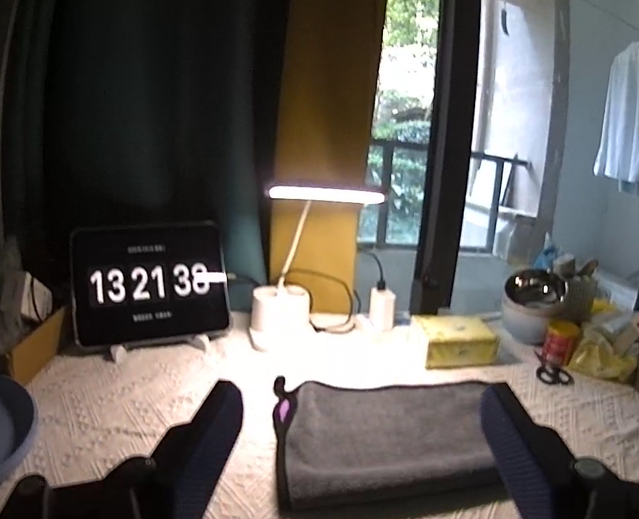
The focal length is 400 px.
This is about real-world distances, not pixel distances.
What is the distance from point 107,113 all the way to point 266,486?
0.579 m

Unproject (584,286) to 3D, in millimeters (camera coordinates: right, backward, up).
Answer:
(502, -634, -44)

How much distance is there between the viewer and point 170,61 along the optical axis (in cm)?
54.0

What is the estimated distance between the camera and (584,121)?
204.3cm

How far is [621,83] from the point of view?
148.7cm

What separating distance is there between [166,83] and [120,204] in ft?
0.684

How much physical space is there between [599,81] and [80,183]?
273.6 centimetres

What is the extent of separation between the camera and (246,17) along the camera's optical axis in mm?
495

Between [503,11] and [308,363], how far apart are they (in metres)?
2.645

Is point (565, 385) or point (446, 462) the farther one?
point (565, 385)

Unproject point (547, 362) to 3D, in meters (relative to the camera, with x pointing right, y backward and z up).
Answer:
(0.373, -0.559, -0.167)

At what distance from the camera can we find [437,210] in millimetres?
784

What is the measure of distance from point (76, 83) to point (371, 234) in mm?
1974

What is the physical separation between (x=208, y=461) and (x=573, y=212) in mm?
2760

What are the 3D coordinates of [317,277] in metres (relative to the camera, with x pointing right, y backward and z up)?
(-0.004, -0.658, -0.030)

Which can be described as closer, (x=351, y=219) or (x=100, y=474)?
(x=100, y=474)

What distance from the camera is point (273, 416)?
434 millimetres

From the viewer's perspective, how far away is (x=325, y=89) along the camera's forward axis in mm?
548

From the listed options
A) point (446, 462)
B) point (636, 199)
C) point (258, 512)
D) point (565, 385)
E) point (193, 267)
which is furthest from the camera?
point (636, 199)

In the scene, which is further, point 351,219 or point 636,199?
point 636,199

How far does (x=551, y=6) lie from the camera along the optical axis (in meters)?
1.886

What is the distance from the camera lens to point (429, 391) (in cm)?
48.4

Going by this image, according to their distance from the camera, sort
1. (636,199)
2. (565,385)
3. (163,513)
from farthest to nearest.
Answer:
(636,199)
(565,385)
(163,513)
